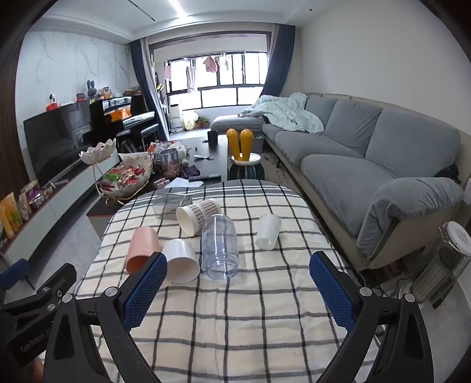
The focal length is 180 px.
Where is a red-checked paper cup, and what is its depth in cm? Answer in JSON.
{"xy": [192, 217], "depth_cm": 38.2}
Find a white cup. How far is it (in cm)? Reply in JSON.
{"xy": [268, 222], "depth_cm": 37.5}
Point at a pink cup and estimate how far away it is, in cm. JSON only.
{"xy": [144, 244], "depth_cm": 30.4}
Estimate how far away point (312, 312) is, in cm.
24.3
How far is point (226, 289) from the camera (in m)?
0.295
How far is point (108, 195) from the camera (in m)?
0.656
